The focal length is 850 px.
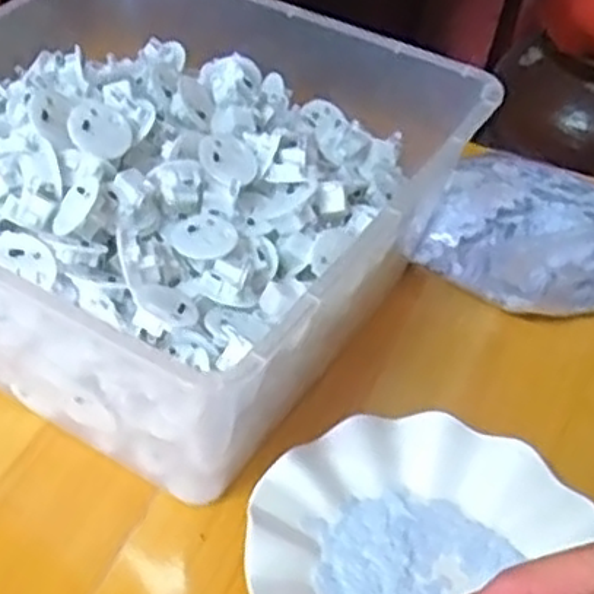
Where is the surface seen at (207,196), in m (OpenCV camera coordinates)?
(-0.047, -0.051, 0.447)

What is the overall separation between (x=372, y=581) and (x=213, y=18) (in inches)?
15.37

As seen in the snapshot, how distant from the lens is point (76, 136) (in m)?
0.428

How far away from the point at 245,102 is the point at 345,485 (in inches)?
8.82

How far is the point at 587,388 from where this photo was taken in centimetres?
56.4

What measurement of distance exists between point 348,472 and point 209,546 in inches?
3.48

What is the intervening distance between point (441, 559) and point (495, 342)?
18.8cm

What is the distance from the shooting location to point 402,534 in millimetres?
450

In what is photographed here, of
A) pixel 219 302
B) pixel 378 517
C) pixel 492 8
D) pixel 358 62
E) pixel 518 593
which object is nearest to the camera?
pixel 518 593

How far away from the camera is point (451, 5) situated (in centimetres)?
138.6

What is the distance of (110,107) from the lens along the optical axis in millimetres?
446

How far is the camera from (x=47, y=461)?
46.9cm

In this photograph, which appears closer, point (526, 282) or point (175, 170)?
point (175, 170)

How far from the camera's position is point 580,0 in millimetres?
1142

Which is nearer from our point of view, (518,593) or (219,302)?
(518,593)

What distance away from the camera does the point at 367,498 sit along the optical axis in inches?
18.27

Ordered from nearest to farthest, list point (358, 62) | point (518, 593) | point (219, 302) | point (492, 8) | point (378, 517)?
point (518, 593)
point (219, 302)
point (378, 517)
point (358, 62)
point (492, 8)

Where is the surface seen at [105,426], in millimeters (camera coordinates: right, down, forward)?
(-99, 67, 429)

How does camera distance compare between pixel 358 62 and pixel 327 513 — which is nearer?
pixel 327 513

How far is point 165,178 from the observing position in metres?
0.429

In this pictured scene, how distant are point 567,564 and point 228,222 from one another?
235 millimetres

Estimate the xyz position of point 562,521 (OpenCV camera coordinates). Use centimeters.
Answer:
(14.1, 12.0, 45.6)

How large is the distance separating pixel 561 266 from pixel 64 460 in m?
0.337
